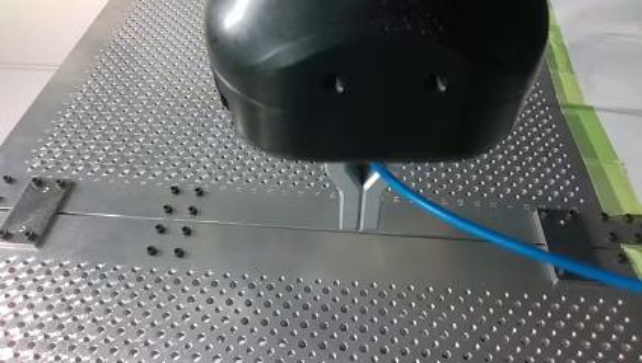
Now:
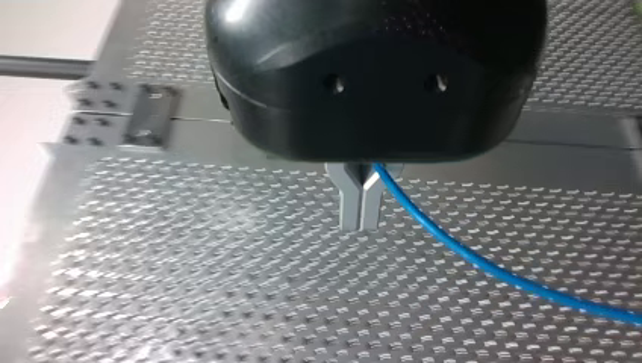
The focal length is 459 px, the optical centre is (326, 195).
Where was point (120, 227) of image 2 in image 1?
out of view
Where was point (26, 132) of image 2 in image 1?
out of view
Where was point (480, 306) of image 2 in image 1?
out of view
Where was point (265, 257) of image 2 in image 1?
out of view
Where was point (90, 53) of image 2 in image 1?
out of view
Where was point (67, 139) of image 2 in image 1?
out of view
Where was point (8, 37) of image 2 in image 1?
out of view
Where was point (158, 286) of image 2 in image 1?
out of view
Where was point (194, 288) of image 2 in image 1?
out of view
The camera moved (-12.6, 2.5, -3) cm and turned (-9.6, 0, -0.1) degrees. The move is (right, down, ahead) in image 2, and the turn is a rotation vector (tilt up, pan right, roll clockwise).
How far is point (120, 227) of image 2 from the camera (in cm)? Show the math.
In image 1: out of view, so can't triangulate
Depth by eye: about 49.5 cm
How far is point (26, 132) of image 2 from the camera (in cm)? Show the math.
In image 1: out of view, so can't triangulate
Depth by eye: about 57.7 cm
